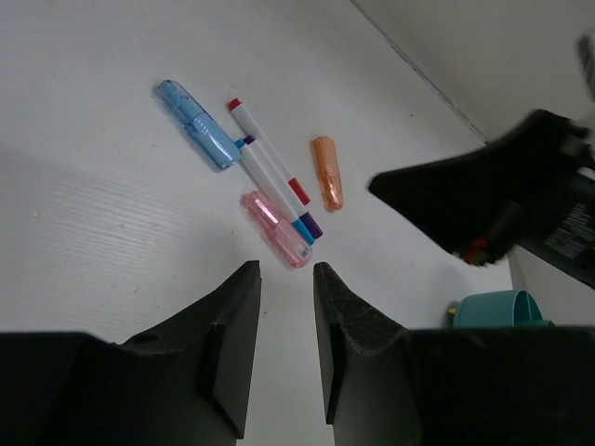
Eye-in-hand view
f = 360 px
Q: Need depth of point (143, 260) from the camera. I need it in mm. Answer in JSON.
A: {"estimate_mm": 254}
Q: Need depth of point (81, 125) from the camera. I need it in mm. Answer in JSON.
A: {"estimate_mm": 246}
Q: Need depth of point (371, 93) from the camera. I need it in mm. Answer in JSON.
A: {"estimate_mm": 533}
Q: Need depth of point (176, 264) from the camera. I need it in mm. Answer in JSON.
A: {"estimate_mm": 270}
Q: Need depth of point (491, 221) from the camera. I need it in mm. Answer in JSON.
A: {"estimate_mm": 221}
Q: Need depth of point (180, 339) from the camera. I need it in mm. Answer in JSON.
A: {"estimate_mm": 71}
